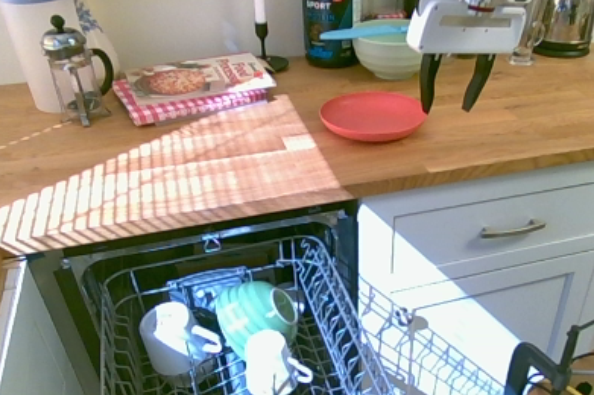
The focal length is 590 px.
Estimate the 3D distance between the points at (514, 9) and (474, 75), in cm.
11.2
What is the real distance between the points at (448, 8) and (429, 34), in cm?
4.3
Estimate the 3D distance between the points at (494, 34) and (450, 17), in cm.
9.3
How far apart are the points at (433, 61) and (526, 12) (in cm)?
16.4
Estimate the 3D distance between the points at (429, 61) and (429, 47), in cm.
3.1
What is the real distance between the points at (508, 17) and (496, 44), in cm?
4.1
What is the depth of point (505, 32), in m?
0.905
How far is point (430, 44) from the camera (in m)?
0.851
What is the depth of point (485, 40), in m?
0.895
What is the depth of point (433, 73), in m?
0.893
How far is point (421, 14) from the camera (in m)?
0.826
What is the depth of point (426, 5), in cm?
82.0
